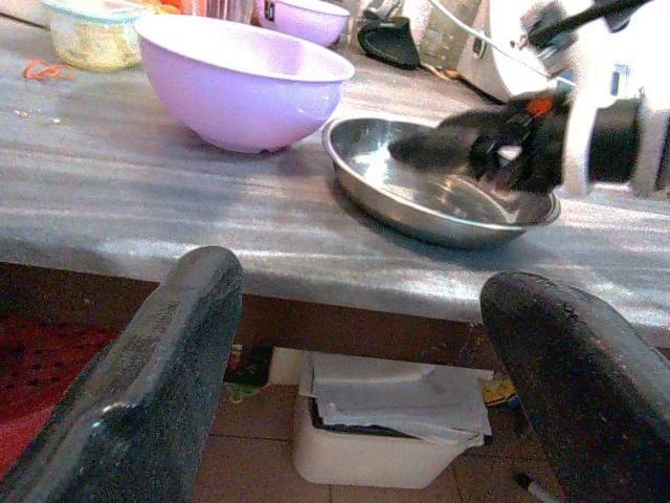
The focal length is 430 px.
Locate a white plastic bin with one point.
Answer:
(366, 458)

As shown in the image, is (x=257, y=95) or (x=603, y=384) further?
(x=257, y=95)

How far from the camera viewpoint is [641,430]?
0.058 m

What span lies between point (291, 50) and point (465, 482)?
0.937 meters

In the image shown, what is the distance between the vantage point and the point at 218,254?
0.092 meters

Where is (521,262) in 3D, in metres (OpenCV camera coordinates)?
(0.111, 0.007, 0.258)

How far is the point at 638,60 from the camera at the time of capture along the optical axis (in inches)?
23.55

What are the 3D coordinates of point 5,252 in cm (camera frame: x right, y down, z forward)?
(-14.9, 0.1, 18.8)

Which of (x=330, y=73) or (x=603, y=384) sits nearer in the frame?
(x=603, y=384)

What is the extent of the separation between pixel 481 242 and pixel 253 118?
0.157 metres

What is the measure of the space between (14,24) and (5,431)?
384 millimetres

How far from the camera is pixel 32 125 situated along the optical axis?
0.264m

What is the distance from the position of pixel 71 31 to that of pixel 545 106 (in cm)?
36.5

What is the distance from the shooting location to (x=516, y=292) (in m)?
0.089

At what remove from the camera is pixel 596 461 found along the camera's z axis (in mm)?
65

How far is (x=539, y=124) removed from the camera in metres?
0.241

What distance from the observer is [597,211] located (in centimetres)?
36.4

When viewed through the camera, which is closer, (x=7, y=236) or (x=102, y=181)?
(x=7, y=236)
